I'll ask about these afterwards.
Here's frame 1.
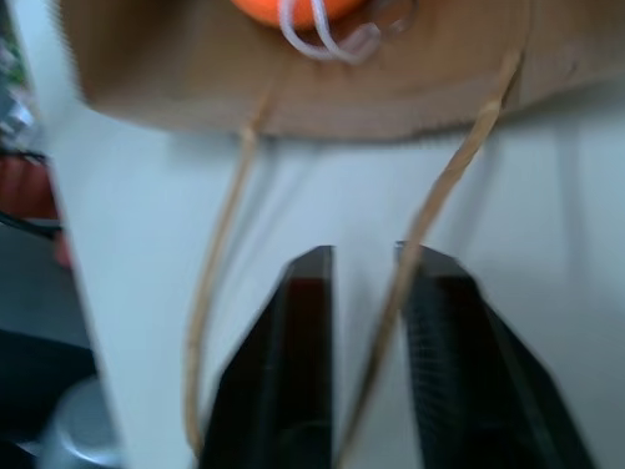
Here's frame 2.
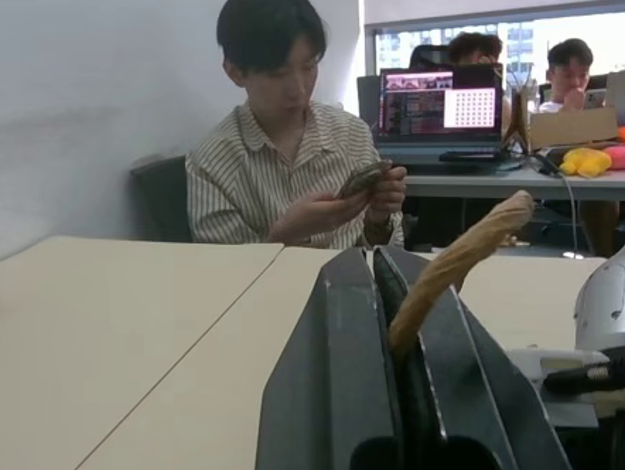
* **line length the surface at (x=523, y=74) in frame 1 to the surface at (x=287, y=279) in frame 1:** 74 millimetres
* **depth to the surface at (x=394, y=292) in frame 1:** 91 millimetres
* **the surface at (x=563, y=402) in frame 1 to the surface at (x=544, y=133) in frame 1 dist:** 65 millimetres
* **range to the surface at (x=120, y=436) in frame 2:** 439 millimetres
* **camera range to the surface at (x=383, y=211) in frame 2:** 942 millimetres
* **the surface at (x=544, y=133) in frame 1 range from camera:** 108 millimetres
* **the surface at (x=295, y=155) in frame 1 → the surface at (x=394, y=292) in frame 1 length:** 76 millimetres
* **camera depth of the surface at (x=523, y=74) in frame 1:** 110 millimetres
